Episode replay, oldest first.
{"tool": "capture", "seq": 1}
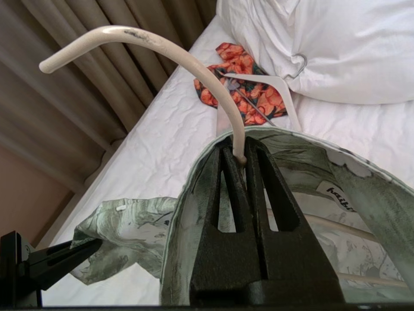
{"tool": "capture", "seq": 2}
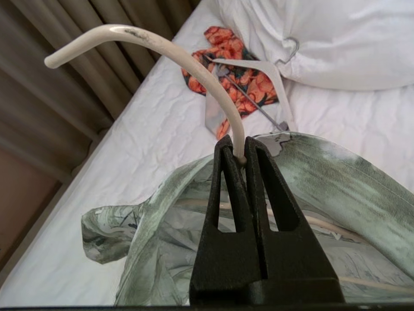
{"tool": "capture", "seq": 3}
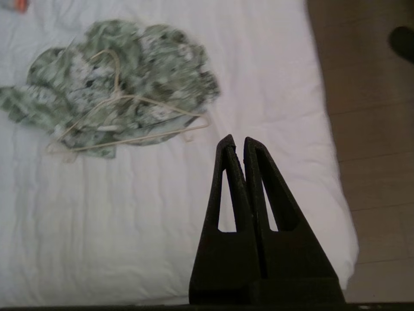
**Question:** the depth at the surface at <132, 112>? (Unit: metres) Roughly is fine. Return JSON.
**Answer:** {"estimate_m": 0.6}

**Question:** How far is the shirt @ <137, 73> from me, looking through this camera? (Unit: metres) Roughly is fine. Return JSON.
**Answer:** {"estimate_m": 0.6}

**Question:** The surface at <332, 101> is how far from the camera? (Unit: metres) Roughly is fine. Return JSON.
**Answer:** {"estimate_m": 1.2}

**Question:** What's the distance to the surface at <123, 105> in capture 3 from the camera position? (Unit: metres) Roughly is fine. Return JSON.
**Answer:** {"estimate_m": 0.6}

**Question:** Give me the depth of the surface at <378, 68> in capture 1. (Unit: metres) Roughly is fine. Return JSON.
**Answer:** {"estimate_m": 0.8}

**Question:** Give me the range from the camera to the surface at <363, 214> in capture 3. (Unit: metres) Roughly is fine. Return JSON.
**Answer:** {"estimate_m": 1.1}

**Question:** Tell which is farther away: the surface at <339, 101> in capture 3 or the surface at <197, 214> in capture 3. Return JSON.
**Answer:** {"estimate": "surface at <339, 101> in capture 3"}

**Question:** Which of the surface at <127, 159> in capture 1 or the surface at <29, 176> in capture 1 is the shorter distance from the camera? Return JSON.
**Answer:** {"estimate": "surface at <127, 159> in capture 1"}

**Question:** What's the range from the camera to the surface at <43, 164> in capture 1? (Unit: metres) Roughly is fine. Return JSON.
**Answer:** {"estimate_m": 1.7}

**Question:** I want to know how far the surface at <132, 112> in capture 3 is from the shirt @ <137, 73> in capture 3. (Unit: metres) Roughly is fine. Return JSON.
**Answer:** {"estimate_m": 0.1}

